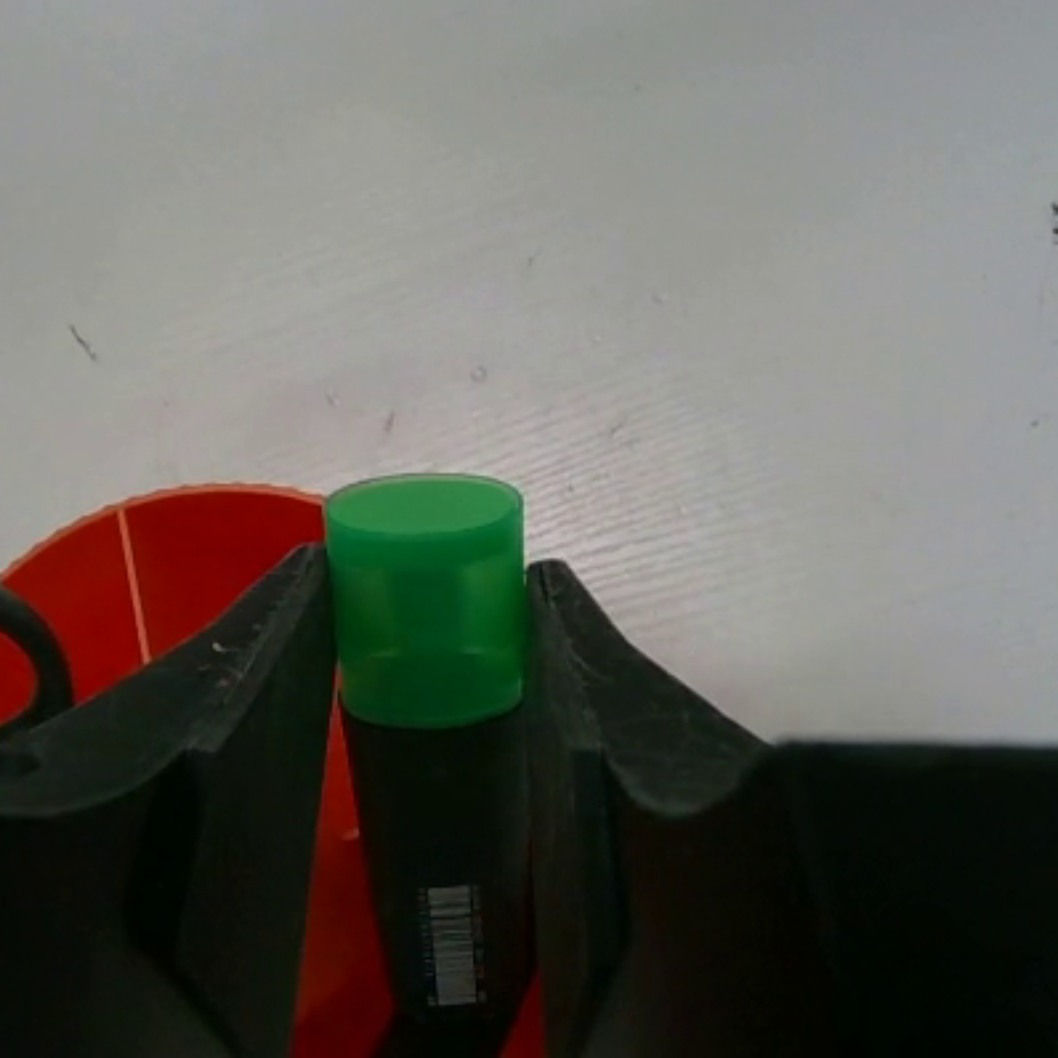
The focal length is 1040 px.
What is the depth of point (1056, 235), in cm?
27.3
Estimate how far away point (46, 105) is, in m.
0.361
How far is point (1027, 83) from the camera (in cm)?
28.4
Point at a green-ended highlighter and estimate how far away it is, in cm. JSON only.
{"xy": [426, 548], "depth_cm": 13.0}
